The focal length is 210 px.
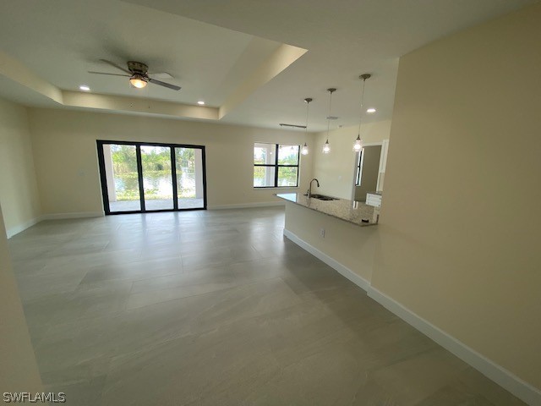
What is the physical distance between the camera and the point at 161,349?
1772 millimetres

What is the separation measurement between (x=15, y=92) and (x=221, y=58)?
382 centimetres

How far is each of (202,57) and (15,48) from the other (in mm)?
2361

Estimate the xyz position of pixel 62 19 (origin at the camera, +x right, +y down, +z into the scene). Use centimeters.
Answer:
(-213, -188, 219)

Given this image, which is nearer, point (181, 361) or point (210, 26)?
point (181, 361)

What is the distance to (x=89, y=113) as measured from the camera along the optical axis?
5.30 m

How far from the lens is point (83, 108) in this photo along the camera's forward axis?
491 centimetres

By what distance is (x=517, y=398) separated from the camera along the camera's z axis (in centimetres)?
150

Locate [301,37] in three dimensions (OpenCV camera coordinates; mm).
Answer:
(273, -1461, 1895)

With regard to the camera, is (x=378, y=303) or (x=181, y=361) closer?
(x=181, y=361)

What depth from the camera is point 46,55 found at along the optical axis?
9.78 ft

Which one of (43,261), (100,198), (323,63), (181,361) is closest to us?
(181,361)

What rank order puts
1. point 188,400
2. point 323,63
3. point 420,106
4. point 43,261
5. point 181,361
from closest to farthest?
point 188,400 → point 181,361 → point 420,106 → point 323,63 → point 43,261

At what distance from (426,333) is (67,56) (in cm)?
550

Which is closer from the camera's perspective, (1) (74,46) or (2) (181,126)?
(1) (74,46)

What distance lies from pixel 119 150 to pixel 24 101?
1.86 meters

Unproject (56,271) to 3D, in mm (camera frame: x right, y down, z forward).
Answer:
(-2903, 933, 2902)

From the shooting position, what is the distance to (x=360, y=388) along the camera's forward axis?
59.7 inches

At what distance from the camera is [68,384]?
147 centimetres

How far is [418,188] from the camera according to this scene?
2.03 metres

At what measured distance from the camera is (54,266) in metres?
3.06

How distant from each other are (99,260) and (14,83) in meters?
3.00

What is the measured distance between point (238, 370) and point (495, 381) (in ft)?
6.31
